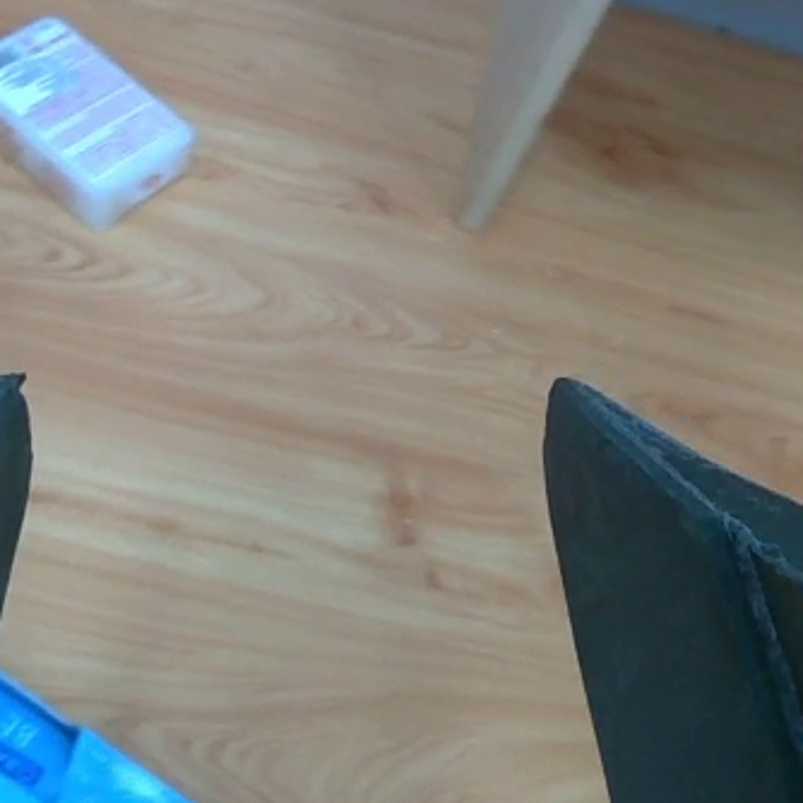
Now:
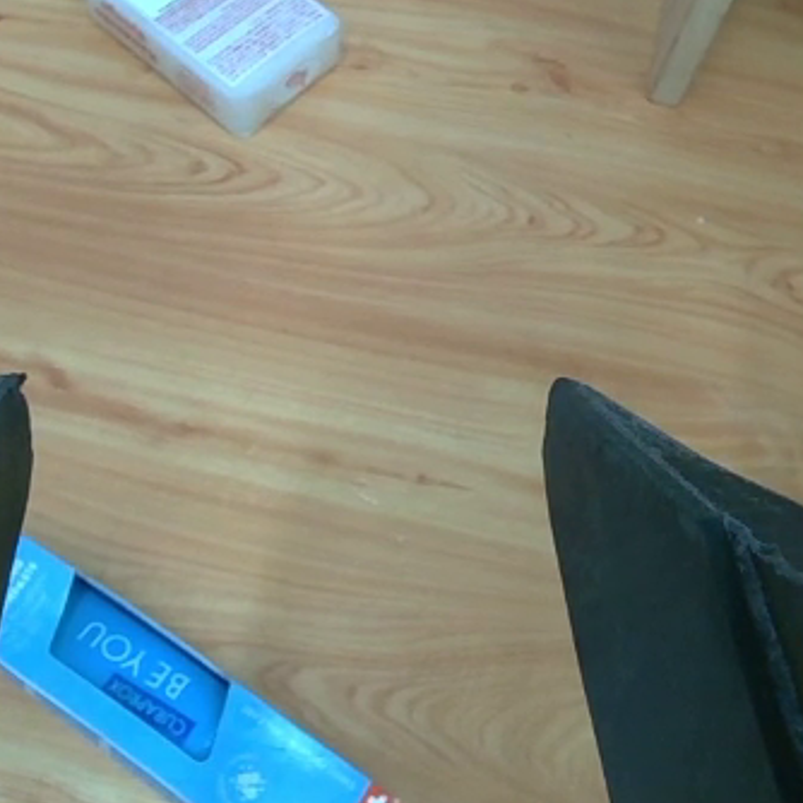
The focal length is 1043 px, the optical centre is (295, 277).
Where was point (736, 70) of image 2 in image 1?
[527, 207]
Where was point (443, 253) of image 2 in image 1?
[278, 346]
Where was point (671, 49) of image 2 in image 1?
[477, 183]
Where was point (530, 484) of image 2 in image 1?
[350, 553]
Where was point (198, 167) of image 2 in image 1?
[54, 254]
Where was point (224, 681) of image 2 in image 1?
[72, 731]
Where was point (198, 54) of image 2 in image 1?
[62, 151]
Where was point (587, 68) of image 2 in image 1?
[405, 194]
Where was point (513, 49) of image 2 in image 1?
[342, 172]
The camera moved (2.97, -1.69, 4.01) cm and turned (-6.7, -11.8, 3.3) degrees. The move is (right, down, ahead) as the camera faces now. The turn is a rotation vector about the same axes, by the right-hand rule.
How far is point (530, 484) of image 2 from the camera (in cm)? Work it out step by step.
Same point in image 1: (350, 553)
Lens distortion: small
With the camera's turn undone = (350, 553) rotated by (6.7, 11.8, -3.3) degrees = (580, 423)
Parallax in y = 423 − 484 = -61 px
Pixels from centre = 423 − 277 = 146 px
Depth = (focal length × move down − pixels from centre × move ahead) ÷ parallax = (1043 × (-1.69) − 146 × 4.01) ÷ (-61) = (-1762.67 − 585.46) ÷ (-61) = -2348.13 ÷ (-61) = 38.5 cm
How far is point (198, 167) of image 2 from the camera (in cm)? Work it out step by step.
Same point in image 1: (54, 254)
Lens distortion: small
With the camera's turn undone = (54, 254) rotated by (6.7, 11.8, -3.3) degrees = (268, 141)
Parallax in x = 268 − 198 = 70 px
Pixels from centre = 268 − 295 = -27 px
Depth = (focal length × move right − pixels from centre × move ahead) ÷ parallax = (1043 × 2.97 − (-27) × 4.01) ÷ 70 = (3097.71 − (-108.27)) ÷ 70 = 3205.98 ÷ 70 = 45.8 cm
